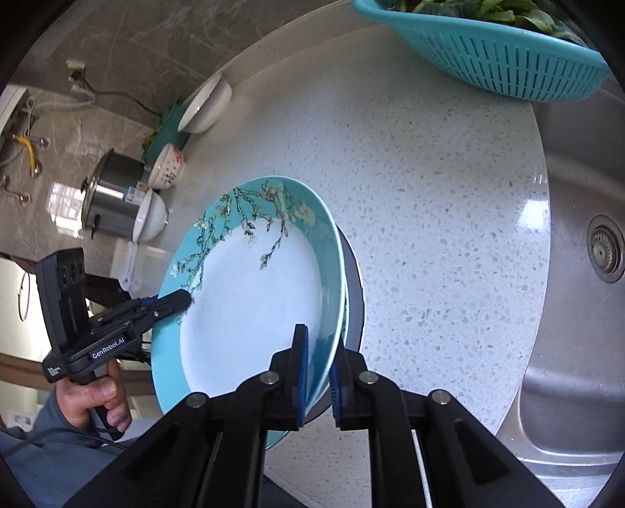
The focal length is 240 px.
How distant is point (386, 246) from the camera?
0.463 ft

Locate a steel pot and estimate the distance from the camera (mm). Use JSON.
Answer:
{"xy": [113, 199], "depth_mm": 414}

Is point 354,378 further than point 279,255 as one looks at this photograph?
No

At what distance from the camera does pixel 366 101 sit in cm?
17.0

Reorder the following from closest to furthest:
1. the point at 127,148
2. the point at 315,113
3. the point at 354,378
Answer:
1. the point at 354,378
2. the point at 315,113
3. the point at 127,148

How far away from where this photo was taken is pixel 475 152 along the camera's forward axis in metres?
0.11

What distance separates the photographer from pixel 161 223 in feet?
1.28

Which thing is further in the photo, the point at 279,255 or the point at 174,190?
the point at 174,190

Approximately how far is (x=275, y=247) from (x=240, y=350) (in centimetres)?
7.5

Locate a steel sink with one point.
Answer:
(577, 273)

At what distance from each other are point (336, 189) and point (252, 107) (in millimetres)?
245

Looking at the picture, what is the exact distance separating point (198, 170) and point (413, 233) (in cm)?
37.2

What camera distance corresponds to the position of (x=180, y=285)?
8.03 inches

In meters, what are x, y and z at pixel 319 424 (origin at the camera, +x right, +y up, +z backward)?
(0.005, -0.111, -0.143)

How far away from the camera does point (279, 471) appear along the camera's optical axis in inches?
6.01

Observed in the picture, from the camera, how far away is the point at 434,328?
0.12 m

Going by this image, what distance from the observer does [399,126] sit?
0.15 meters

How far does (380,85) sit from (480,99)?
0.09 metres

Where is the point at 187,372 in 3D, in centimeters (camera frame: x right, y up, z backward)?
(-10.4, -8.7, -16.5)
